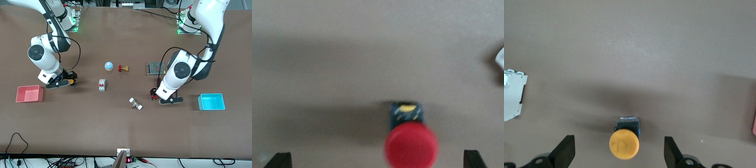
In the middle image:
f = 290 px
The gap from the gripper tips to the red button at 411,148 is around 1.7 in.
